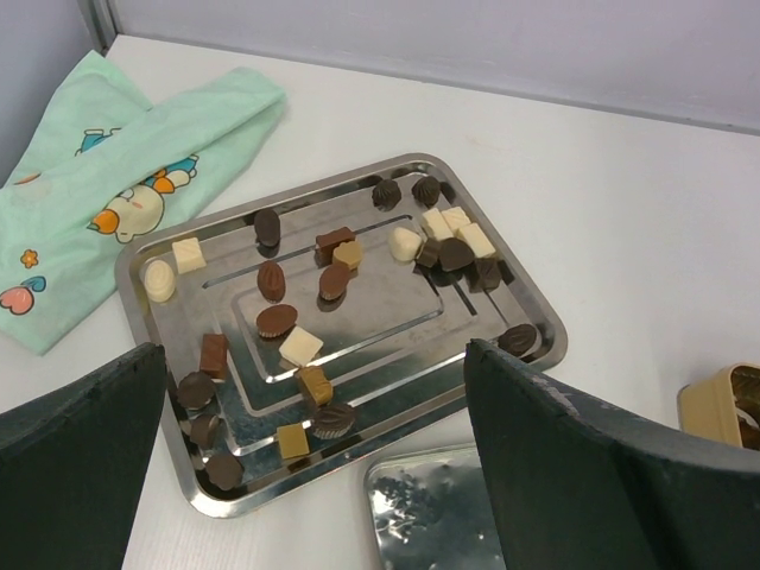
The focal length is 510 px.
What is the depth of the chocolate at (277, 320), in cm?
42.7
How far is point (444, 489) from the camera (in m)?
0.387
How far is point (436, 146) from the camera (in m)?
0.566
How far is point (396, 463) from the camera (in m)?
0.394
